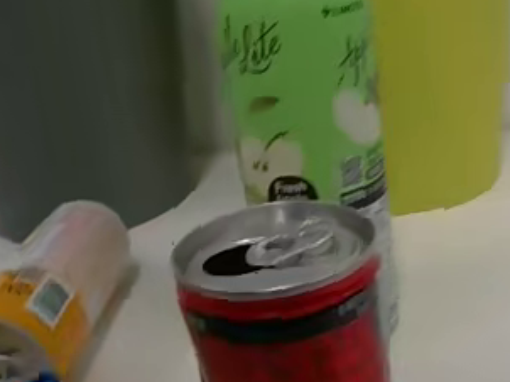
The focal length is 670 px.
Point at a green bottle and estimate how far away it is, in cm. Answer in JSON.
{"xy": [299, 61], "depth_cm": 24.5}
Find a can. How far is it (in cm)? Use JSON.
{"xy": [284, 332], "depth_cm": 14.8}
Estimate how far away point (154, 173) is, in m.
0.477
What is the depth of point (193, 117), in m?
0.604
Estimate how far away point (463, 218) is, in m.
0.420
